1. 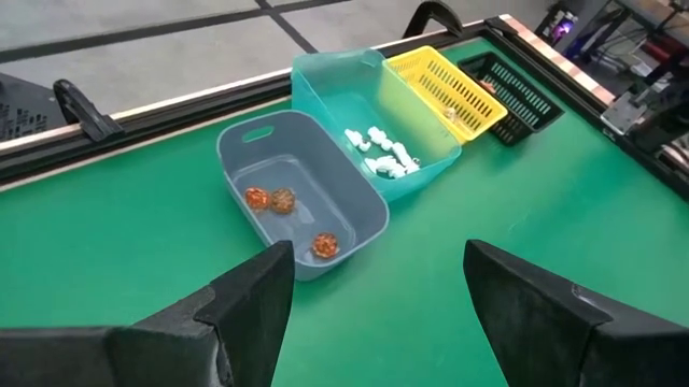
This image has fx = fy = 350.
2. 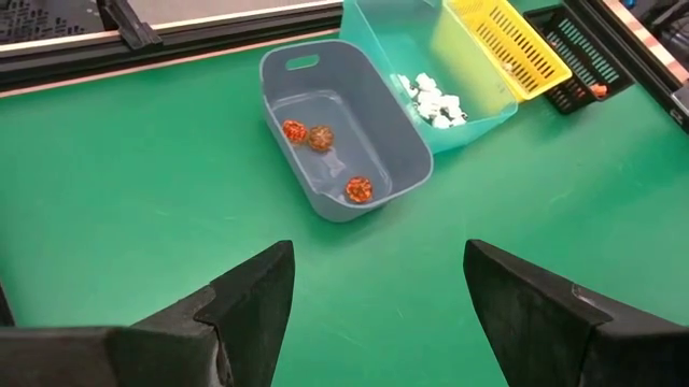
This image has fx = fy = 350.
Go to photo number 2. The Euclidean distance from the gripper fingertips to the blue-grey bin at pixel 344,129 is 25.4 cm.
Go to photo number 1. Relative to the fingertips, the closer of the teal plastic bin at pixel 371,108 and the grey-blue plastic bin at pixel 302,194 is the grey-blue plastic bin.
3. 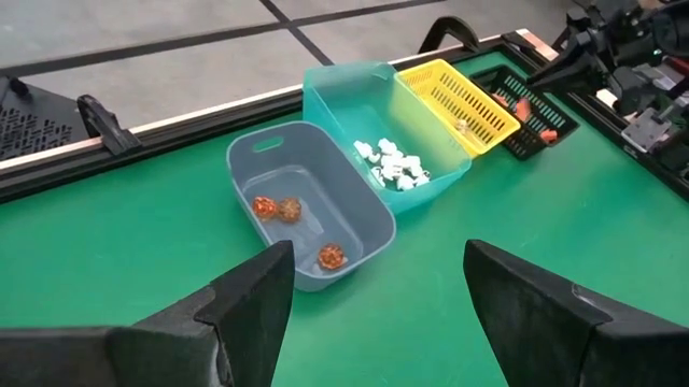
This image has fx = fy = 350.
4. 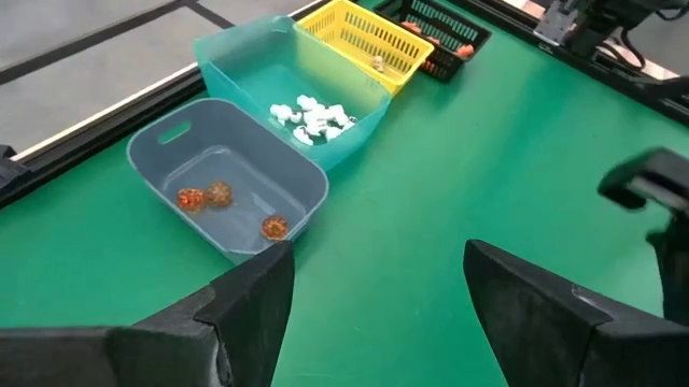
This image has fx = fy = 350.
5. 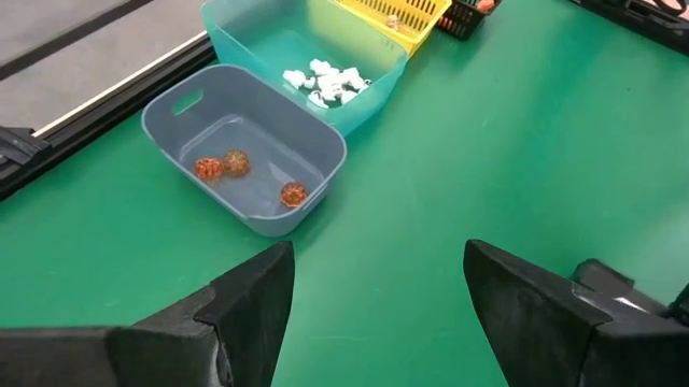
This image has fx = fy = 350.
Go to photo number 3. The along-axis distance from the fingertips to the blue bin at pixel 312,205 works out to 24.5 cm.
